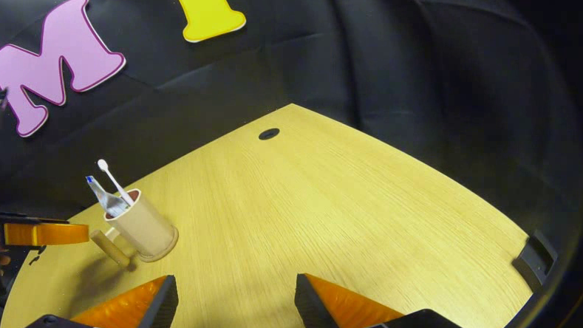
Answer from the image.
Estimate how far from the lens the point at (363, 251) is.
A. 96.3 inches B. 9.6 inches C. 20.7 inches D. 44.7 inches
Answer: B
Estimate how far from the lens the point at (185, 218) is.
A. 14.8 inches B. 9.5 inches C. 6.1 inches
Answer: A
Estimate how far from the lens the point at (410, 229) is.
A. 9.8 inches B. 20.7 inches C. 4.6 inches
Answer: A
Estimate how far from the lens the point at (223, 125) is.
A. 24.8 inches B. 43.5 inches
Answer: A
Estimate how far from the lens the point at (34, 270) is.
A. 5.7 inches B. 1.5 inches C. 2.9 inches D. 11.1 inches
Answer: D
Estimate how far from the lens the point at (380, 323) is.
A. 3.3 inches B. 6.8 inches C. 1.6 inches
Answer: A
